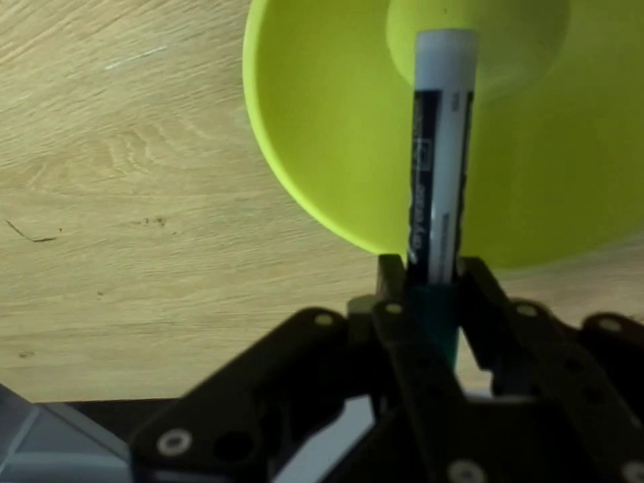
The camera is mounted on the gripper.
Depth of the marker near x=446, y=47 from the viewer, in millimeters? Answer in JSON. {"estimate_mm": 135}
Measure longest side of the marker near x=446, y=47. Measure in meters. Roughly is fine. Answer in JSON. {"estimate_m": 0.07}
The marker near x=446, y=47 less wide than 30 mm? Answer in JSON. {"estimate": true}
